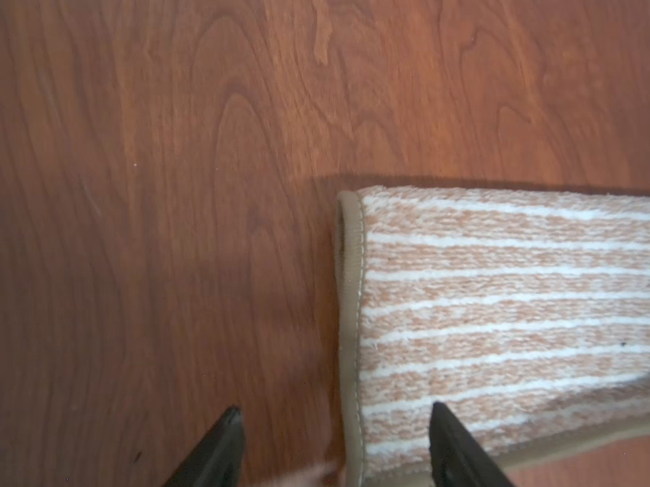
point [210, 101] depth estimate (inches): 5.4
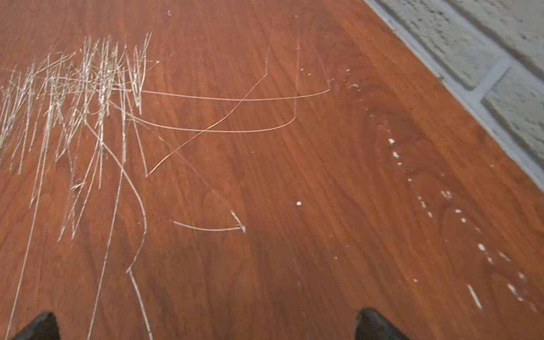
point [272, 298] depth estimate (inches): 6.4
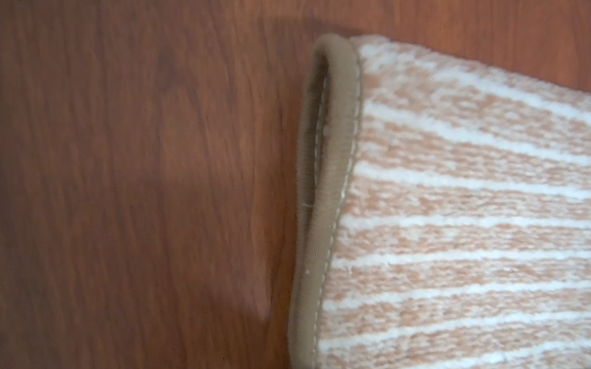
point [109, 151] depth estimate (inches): 3.3
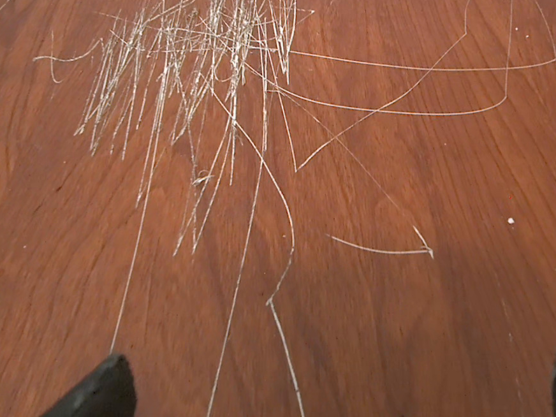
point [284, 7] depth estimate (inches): 10.5
